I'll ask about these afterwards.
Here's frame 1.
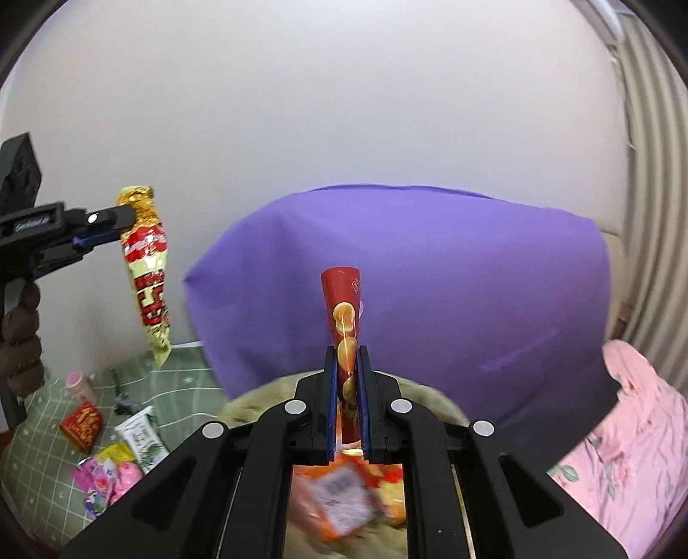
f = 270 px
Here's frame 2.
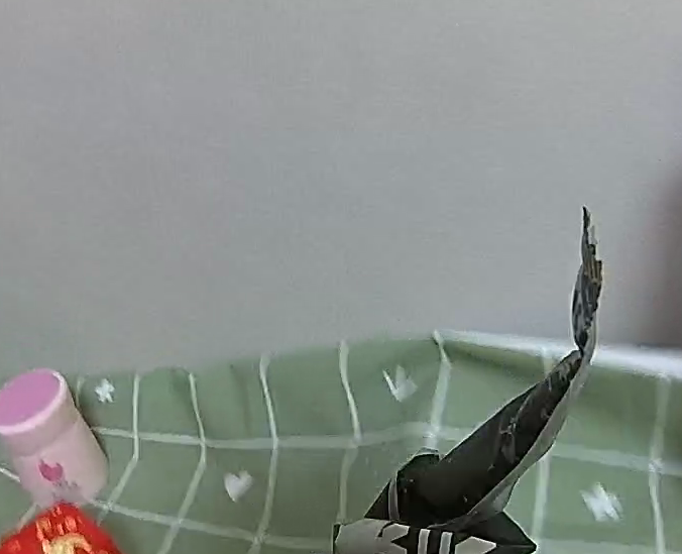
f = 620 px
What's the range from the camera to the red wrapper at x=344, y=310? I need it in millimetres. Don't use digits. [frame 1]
One hundred twenty-two millimetres.

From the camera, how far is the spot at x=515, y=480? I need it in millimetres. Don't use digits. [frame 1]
Forty-five millimetres.

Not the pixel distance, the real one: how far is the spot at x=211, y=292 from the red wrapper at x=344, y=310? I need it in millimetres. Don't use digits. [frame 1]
Two hundred sixty-seven millimetres.

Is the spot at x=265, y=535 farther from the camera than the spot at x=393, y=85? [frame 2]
Yes.

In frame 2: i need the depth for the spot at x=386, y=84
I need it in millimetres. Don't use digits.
Two hundred twenty-six millimetres.

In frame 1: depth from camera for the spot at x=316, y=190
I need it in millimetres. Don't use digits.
Three hundred fifty-five millimetres.

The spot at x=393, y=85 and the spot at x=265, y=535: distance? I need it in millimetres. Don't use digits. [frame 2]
Two hundred twelve millimetres.

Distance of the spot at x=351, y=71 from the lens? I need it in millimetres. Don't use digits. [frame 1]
Three hundred millimetres.

